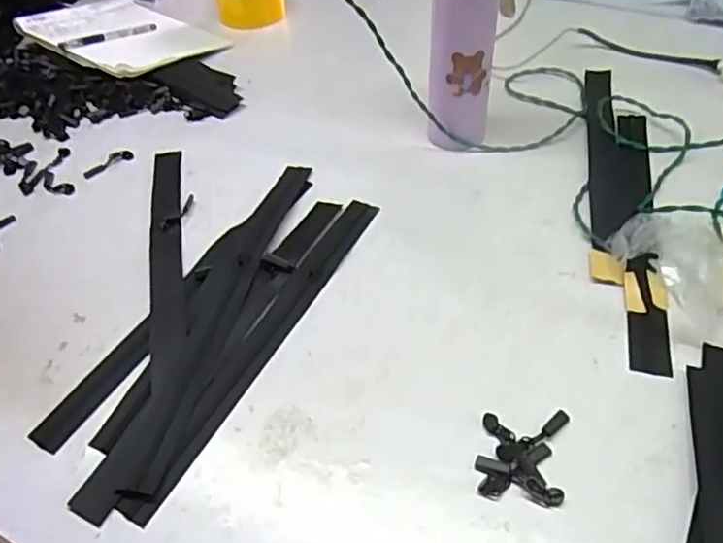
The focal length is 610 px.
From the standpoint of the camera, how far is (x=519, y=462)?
0.424 metres

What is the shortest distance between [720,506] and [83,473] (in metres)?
0.431

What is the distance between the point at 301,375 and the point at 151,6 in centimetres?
76.1

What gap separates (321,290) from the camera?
1.779 feet

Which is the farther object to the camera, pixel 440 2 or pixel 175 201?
pixel 175 201

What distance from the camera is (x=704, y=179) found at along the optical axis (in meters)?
0.620

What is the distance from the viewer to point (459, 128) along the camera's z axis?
647mm

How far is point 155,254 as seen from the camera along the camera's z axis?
0.577 m

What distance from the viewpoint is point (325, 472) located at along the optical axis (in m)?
0.430

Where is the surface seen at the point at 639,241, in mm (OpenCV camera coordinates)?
(231, -25, 517)

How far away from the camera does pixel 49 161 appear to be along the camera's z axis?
2.277ft

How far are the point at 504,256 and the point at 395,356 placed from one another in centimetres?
15.0

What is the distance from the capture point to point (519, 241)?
57.7cm

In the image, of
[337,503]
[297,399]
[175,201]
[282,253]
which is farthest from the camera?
[175,201]

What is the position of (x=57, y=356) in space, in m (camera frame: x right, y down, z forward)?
(-0.258, 0.073, 0.509)

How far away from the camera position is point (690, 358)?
477 millimetres

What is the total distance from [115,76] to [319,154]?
29.8 centimetres

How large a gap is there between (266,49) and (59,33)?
29.9cm

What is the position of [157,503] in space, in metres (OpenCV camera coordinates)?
(-0.142, 0.162, 0.420)

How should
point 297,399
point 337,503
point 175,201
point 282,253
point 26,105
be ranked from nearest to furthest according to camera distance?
point 337,503, point 297,399, point 282,253, point 175,201, point 26,105

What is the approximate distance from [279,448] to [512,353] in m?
0.197

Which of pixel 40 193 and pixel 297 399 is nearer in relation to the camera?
pixel 297 399

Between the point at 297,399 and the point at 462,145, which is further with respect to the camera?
the point at 462,145
